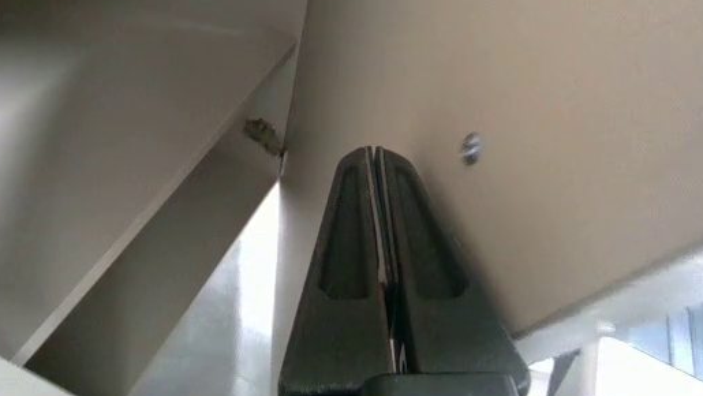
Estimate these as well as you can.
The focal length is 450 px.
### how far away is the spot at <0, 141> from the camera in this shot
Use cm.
approximately 30.6 cm

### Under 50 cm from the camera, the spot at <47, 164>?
yes

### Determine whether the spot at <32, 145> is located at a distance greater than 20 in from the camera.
no

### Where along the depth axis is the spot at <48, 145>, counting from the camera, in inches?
approximately 12.4 in

